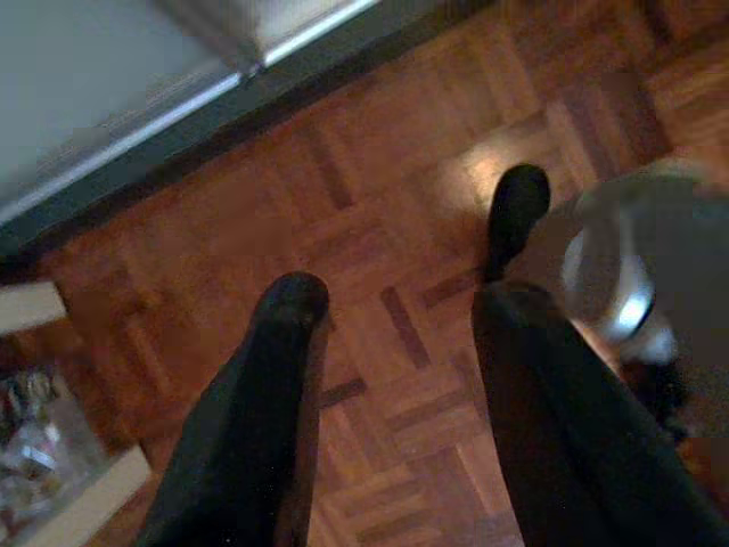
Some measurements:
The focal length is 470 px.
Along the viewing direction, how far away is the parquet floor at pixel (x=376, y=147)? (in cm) approx. 60.8cm
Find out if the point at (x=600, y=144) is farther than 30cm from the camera yes
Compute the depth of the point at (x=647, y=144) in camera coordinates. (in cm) approx. 58.1cm
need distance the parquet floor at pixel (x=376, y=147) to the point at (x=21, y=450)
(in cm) approx. 62.4cm
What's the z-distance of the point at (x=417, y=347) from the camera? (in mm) approx. 642mm
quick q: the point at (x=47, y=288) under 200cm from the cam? yes
